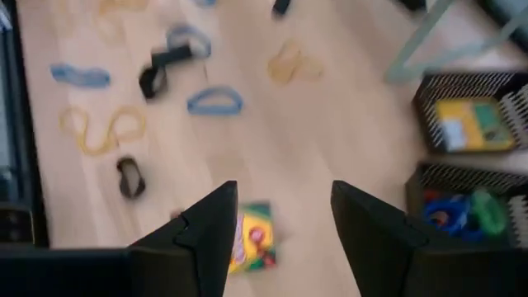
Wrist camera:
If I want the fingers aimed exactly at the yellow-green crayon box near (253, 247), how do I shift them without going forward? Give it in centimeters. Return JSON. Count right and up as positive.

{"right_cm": -2.1, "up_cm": -14.9}

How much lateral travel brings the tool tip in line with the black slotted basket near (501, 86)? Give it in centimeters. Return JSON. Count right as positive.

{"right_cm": 31.5}

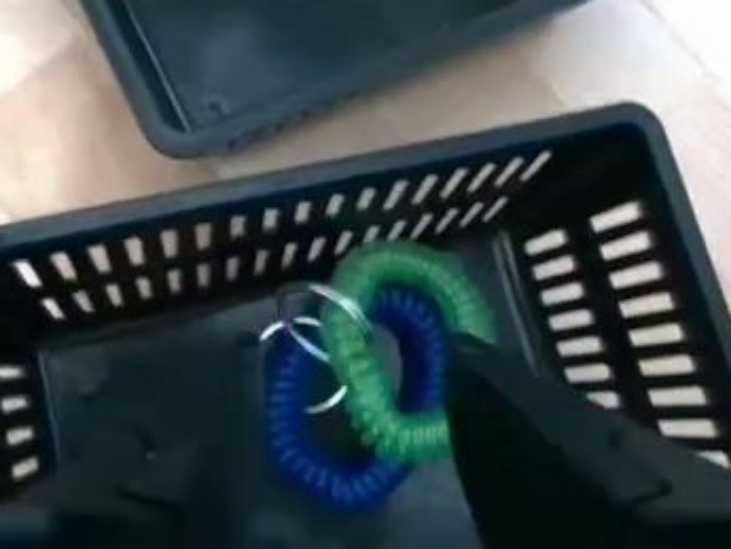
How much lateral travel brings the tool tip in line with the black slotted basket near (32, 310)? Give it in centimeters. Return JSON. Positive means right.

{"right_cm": -6.7}

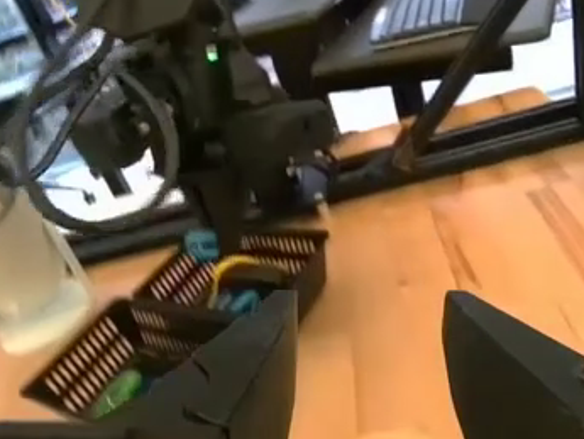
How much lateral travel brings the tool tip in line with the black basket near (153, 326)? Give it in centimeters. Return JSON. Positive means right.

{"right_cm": -15.7}

